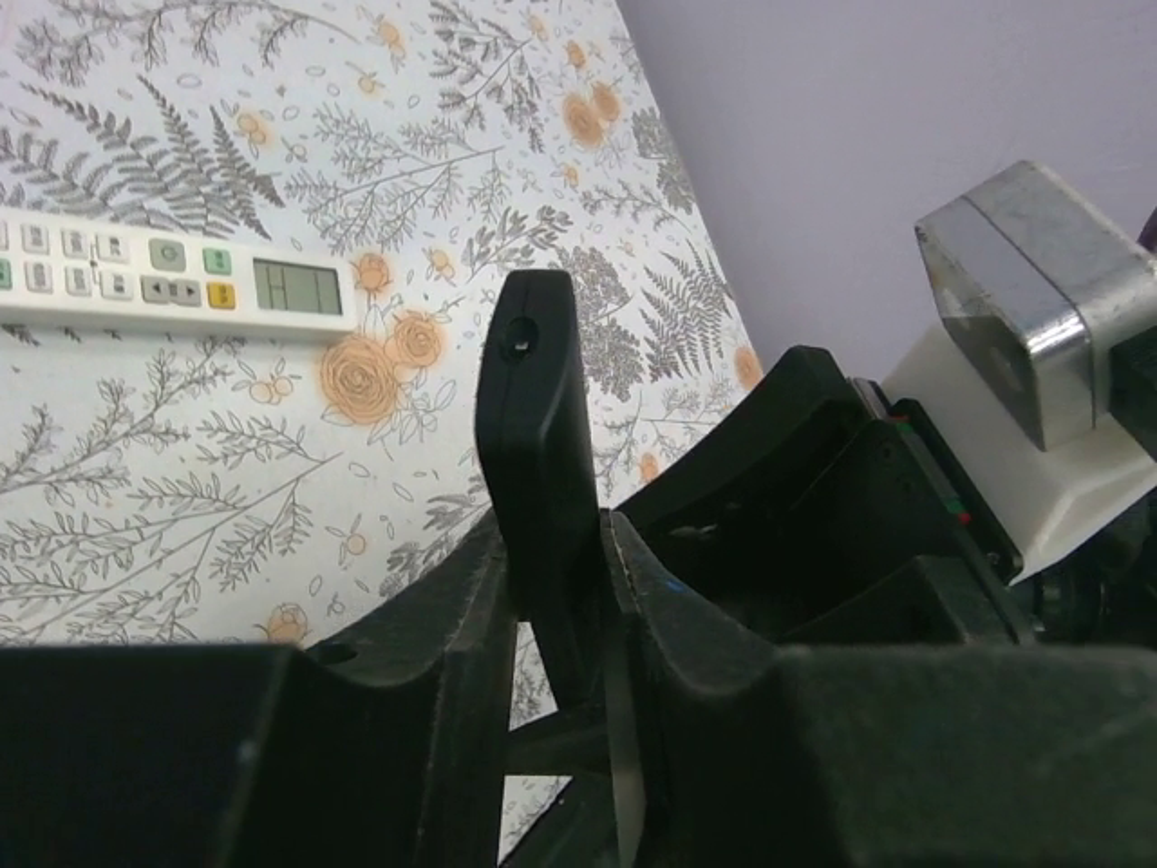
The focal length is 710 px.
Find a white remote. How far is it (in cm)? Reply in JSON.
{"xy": [75, 272], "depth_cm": 23.7}
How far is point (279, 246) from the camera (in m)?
0.316
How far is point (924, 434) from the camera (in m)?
0.166
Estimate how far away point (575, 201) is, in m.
0.476
